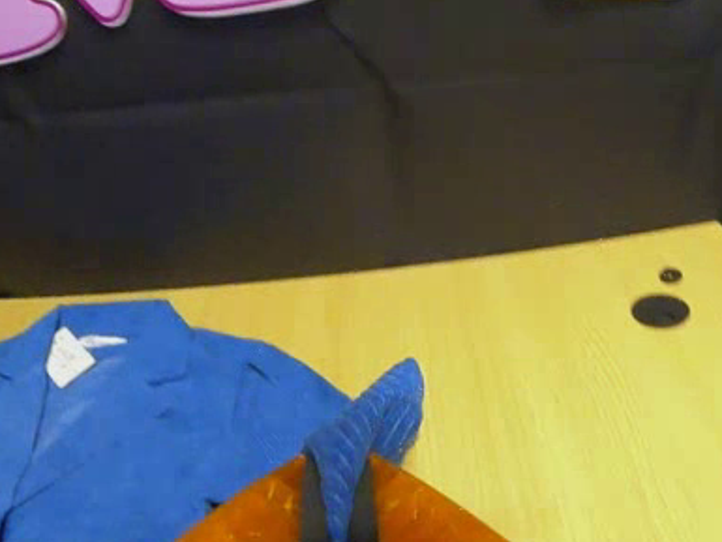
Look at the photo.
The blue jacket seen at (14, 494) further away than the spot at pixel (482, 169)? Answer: nope
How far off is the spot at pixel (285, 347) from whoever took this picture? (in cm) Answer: 54.7 centimetres
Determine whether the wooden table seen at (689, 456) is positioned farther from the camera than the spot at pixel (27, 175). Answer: nope
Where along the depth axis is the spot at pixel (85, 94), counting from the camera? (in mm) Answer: 484 millimetres
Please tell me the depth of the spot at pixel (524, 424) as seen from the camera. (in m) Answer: 0.420 metres
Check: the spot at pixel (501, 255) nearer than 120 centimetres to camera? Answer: yep
